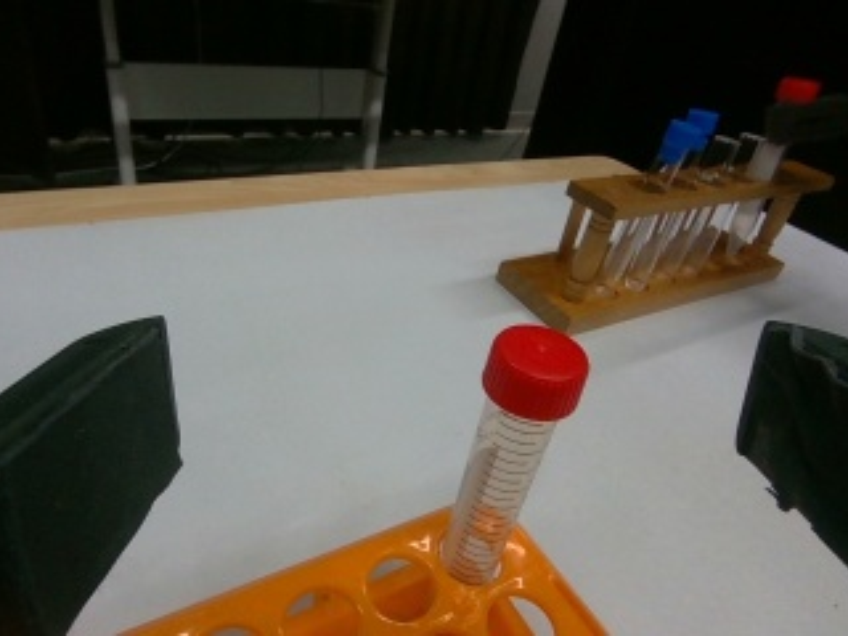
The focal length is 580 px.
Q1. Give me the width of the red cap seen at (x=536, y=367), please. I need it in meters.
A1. 0.019 m.

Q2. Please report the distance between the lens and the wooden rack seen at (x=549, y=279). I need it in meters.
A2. 0.365 m.

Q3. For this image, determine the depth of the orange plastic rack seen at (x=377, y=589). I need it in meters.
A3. 0.149 m.

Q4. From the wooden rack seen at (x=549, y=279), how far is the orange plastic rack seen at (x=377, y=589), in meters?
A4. 0.257 m.

